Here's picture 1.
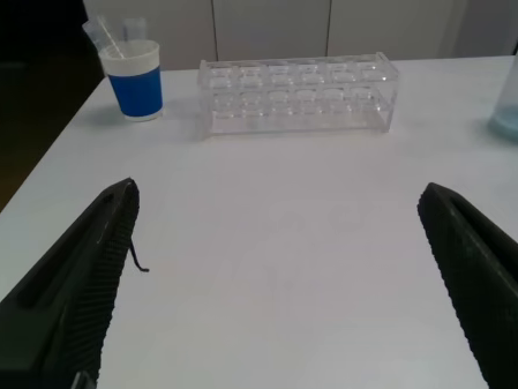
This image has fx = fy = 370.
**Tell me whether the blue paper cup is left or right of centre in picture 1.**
left

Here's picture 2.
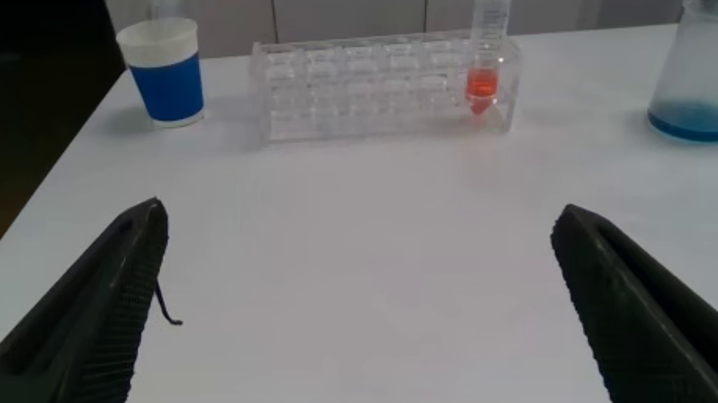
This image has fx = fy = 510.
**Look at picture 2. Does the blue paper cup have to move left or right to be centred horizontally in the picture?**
right

